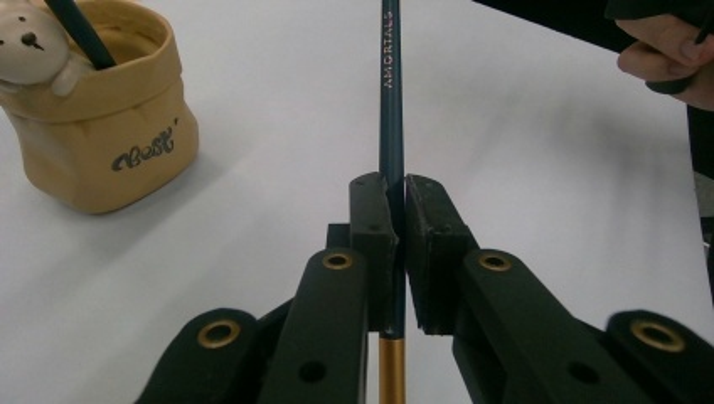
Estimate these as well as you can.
### Which of the surface at (26,162) and the surface at (645,270) is at the greater distance from the camera? Answer in a sentence.
The surface at (645,270) is more distant.

### The surface at (157,312) and the surface at (300,261): distance? Tell me briefly.
2.8 in

### The surface at (78,118) — depth? Tell me briefly.
Around 6.0 in.

